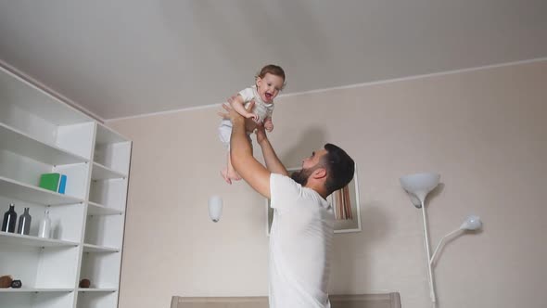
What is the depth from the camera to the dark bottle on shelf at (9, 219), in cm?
266.6
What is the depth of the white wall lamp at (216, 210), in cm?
291.6
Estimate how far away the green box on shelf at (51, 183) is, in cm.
302.0
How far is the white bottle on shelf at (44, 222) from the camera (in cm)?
295.2
